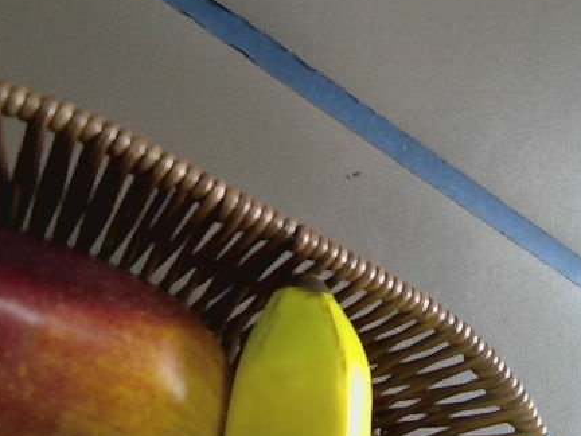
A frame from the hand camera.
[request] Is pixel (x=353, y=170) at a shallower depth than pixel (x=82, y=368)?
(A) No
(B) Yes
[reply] (A) No
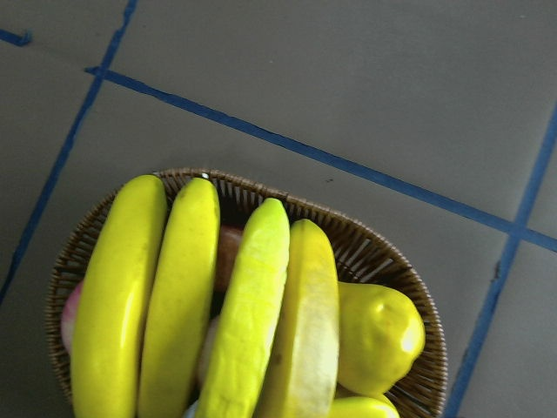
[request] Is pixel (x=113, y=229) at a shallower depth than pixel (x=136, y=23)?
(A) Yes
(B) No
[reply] (A) Yes
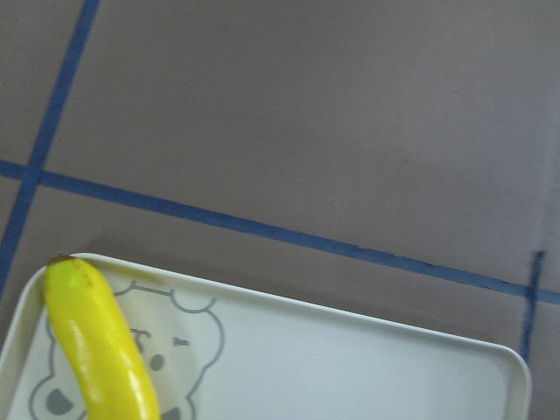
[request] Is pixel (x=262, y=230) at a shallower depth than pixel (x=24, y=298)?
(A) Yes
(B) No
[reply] (B) No
